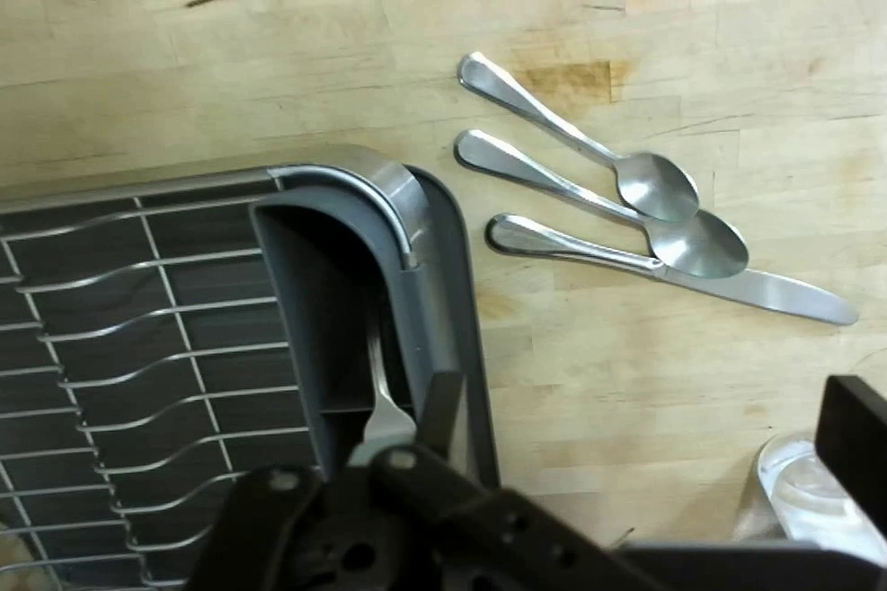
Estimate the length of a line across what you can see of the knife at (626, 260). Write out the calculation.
True size ≈ 25.1 cm
Edges: (486, 228), (857, 313)
Apparent size = √((857 - 486)² + (313 - 228)²) = 381 px
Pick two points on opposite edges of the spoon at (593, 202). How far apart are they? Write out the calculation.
True size ≈ 19.8 cm
Edges: (455, 151), (748, 261)
Apparent size = √((748 - 455)² + (261 - 151)²) = 313 px
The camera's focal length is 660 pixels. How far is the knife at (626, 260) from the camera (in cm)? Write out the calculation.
Distance = focal length · true size / apparent size = 660 · 25.1 / 381 = 43.5 cm
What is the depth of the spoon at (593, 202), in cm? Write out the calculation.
Distance = focal length · true size / apparent size = 660 · 19.8 / 313 = 41.8 cm
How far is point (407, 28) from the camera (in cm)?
38.4
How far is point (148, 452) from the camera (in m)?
0.46
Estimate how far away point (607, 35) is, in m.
0.38
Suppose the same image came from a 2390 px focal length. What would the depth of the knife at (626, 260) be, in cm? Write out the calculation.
Distance = focal length · true size / apparent size = 2390 · 25.1 / 381 = 157.5 cm
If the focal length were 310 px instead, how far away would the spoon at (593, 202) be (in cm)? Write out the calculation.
Distance = focal length · true size / apparent size = 310 · 19.8 / 313 = 19.6 cm
